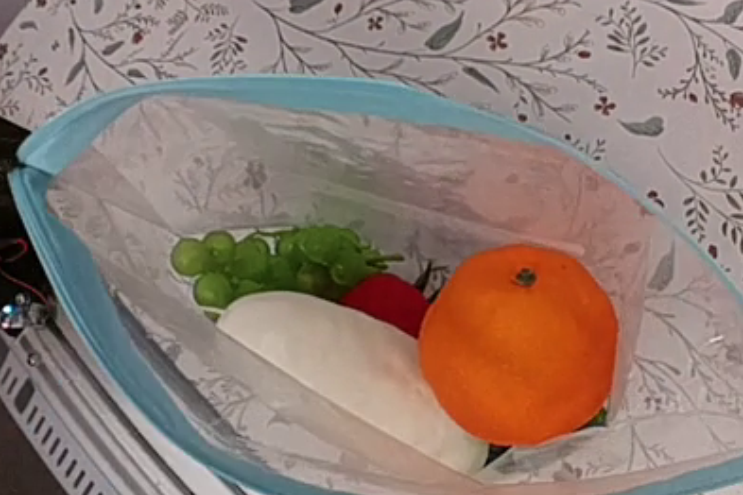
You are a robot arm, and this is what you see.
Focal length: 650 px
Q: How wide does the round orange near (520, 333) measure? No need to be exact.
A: 7 cm
